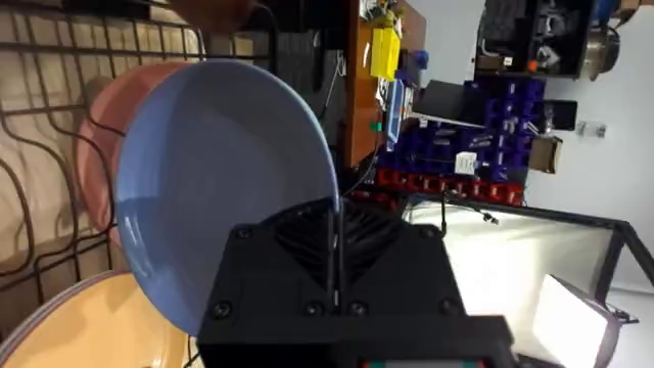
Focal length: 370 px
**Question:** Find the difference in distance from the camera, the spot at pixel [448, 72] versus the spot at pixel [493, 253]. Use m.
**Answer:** 1.24

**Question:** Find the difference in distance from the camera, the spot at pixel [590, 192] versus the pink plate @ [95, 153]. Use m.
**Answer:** 3.80

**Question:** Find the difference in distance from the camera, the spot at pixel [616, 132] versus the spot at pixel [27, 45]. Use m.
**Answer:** 3.62

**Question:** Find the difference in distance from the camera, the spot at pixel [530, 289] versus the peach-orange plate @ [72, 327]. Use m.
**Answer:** 2.20

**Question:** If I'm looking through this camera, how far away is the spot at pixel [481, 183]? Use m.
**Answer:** 4.28

